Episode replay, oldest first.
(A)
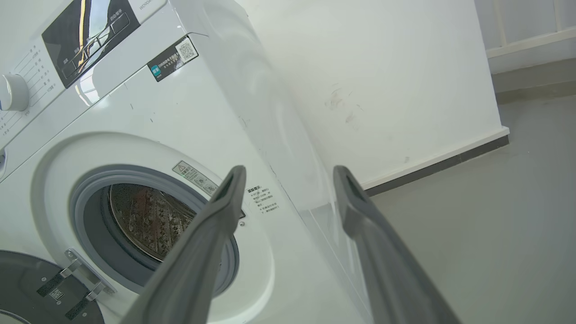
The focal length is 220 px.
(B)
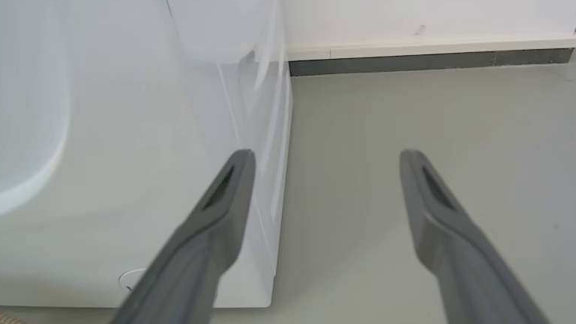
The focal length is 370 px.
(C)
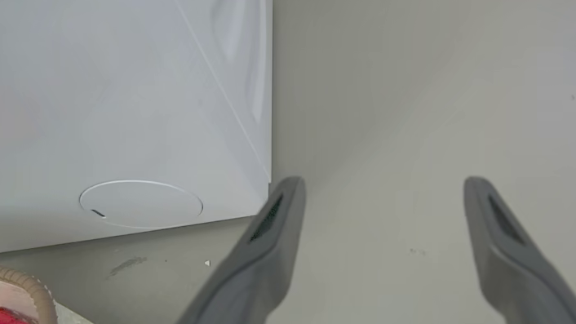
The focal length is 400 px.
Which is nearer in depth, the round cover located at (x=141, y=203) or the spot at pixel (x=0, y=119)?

The spot at pixel (x=0, y=119), I think.

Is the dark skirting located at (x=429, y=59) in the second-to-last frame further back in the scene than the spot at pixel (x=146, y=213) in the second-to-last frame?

Yes

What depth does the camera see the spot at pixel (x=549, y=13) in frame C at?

It's about 604 millimetres away.

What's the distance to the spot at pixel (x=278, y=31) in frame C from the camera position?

I'd estimate 741 millimetres.

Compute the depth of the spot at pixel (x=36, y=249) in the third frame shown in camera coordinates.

That's 571 millimetres.

